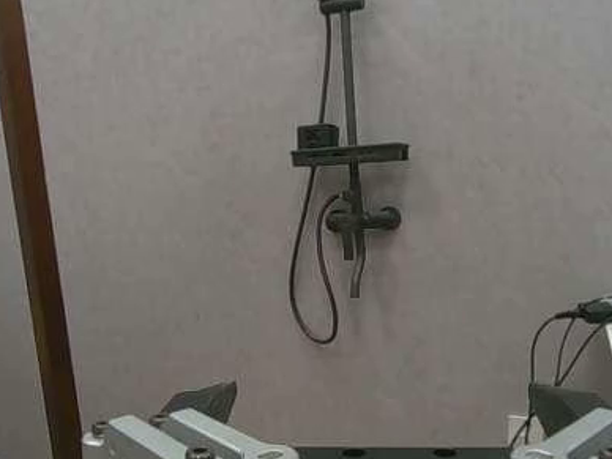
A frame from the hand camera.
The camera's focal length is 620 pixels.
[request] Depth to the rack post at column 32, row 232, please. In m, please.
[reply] About 0.96 meters.
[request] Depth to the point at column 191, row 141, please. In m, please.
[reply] About 1.78 meters.
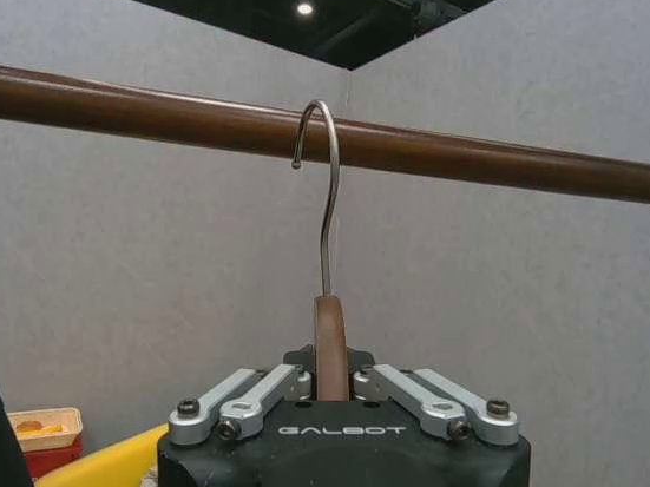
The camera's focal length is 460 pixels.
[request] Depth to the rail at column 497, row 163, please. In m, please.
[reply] About 0.26 meters.
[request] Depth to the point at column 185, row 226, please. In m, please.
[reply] About 1.39 meters.
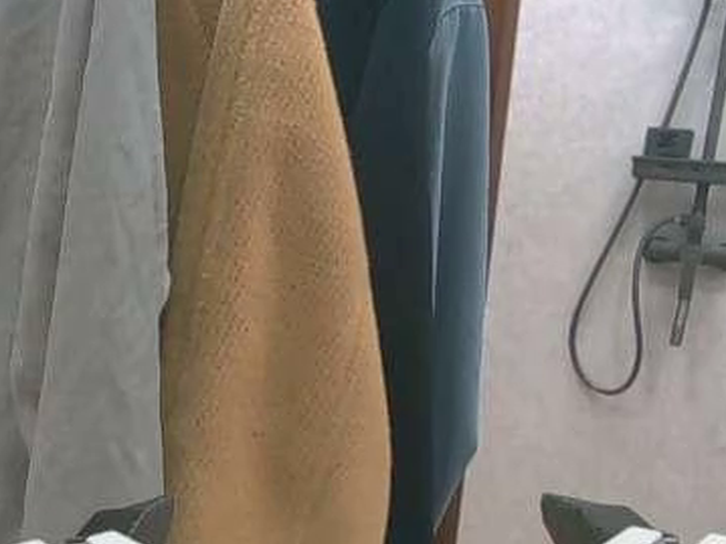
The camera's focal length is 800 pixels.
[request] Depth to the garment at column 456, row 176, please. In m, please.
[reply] About 0.59 meters.
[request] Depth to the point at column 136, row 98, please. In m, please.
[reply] About 0.37 meters.
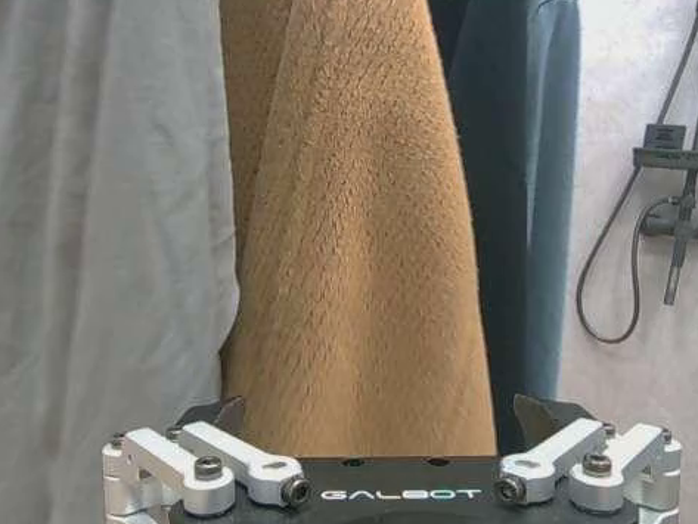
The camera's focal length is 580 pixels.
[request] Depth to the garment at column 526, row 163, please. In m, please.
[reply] About 0.37 meters.
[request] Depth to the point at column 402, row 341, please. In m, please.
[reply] About 0.26 meters.
